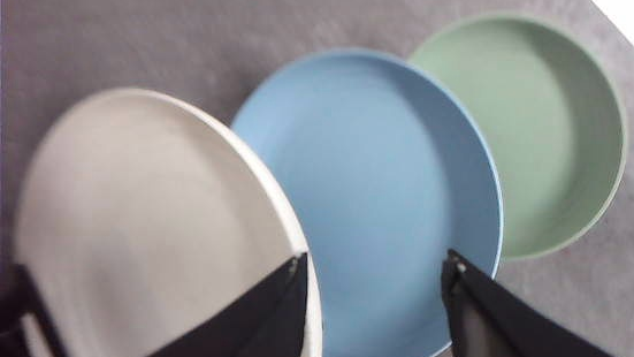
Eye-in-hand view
how far do the fingers have to go forward to get to the blue plate seen at [382, 165]
Answer in centimetres.
Answer: 21.0 cm
